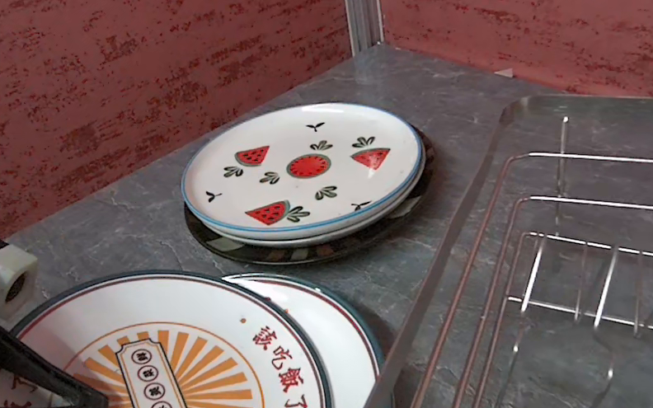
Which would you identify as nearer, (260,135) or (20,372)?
(20,372)

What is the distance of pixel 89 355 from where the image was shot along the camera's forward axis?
0.317m

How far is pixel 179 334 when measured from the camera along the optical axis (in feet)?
1.093

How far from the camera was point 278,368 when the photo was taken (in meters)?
0.314

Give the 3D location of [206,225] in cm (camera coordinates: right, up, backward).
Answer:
(-9.4, -1.6, -43.0)

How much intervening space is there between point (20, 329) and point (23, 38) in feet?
1.124

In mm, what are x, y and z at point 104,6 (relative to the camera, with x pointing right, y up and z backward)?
(-239, 198, -592)

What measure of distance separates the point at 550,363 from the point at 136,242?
0.358m

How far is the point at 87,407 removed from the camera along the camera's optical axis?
0.902ft

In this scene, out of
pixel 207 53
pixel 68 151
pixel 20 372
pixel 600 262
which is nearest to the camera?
pixel 20 372

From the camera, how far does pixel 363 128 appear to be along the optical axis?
532mm

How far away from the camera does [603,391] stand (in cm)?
30.6

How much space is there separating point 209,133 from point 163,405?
1.326 feet

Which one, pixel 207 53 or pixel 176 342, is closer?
pixel 176 342

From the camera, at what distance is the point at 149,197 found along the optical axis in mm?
565

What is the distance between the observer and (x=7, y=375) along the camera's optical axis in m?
0.277

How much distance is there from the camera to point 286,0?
730 mm

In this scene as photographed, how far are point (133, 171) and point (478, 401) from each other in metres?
0.505

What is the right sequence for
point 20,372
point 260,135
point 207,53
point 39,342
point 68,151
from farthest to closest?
1. point 207,53
2. point 68,151
3. point 260,135
4. point 39,342
5. point 20,372

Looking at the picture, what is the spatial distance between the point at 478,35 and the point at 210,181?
0.381 meters

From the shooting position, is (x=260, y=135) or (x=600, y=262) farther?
(x=260, y=135)

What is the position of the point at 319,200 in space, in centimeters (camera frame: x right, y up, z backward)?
(-0.7, 0.2, -44.6)

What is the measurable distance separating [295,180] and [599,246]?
9.36 inches
